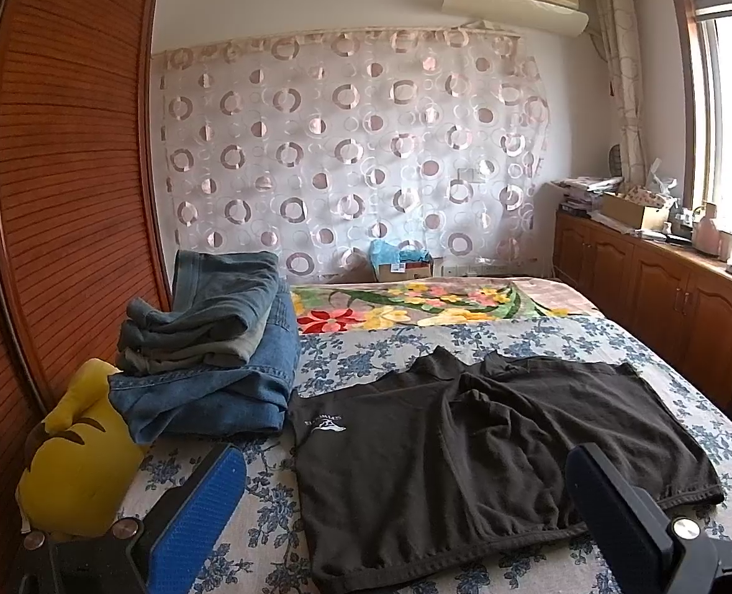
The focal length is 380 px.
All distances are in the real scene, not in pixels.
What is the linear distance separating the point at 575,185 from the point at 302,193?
4.978 feet

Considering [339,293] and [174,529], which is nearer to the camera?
[174,529]

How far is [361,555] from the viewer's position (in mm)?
221

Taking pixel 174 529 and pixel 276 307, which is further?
pixel 276 307

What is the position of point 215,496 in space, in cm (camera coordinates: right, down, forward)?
(-4.2, 5.2, 8.7)

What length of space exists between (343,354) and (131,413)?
0.947 ft

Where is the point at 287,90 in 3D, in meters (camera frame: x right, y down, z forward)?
(-0.438, -1.117, 1.829)

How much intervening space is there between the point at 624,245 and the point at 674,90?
97.9cm

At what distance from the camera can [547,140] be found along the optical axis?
6.381ft

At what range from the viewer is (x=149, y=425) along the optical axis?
0.297 metres

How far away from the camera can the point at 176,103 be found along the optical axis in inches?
69.92

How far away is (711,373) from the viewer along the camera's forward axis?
3.303ft

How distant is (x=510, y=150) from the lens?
1963 mm

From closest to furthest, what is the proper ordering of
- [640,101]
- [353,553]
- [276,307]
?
[353,553] → [276,307] → [640,101]

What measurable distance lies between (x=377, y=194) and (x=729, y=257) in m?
1.791

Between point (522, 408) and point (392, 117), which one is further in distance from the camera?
point (392, 117)

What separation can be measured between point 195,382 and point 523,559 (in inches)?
11.90

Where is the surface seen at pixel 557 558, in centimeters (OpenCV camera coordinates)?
(13.4, 18.4, 20.1)

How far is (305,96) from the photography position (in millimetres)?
1850

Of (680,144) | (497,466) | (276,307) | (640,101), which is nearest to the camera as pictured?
(497,466)

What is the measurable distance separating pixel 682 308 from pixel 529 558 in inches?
60.32

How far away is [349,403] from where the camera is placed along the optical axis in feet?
1.318

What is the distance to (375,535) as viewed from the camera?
237mm
